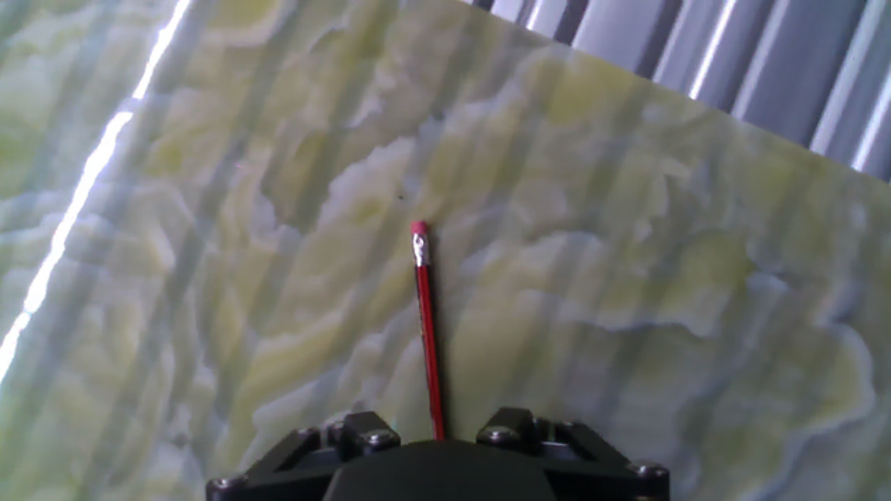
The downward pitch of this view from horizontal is 88°.
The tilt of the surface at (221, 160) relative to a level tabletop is 0°.
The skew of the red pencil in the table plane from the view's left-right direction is 84°.
